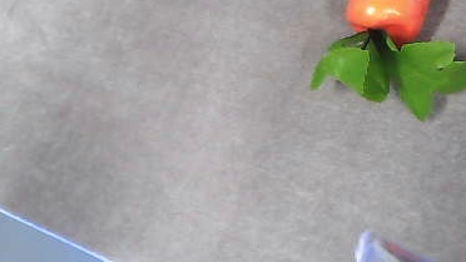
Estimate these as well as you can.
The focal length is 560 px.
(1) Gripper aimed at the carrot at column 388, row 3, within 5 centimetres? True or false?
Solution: False.
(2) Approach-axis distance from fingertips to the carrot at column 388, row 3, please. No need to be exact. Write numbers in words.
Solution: Nineteen centimetres.
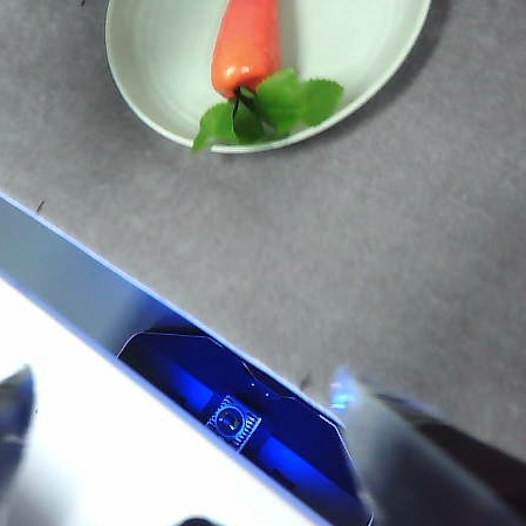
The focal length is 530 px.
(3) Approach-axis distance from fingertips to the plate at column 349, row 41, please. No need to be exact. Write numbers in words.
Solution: Twenty-four centimetres.
